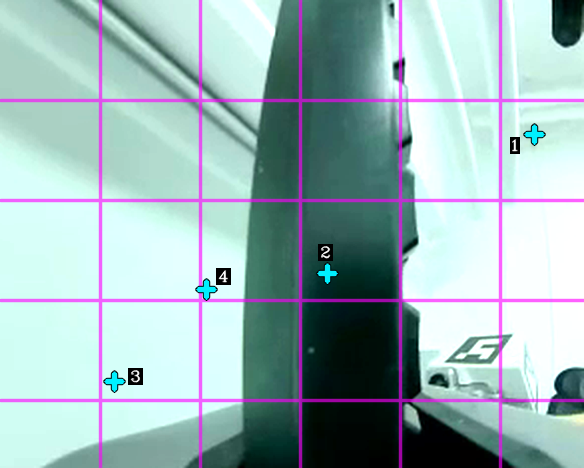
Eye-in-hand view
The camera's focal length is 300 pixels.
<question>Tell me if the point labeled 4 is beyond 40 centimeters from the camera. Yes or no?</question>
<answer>yes</answer>
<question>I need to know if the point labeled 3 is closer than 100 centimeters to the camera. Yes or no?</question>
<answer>yes</answer>
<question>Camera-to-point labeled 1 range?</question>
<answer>211 centimeters</answer>
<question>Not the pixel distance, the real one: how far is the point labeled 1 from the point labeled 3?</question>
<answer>321 centimeters</answer>
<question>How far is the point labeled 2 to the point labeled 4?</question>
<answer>73 centimeters</answer>
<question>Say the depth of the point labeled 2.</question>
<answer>5 centimeters</answer>
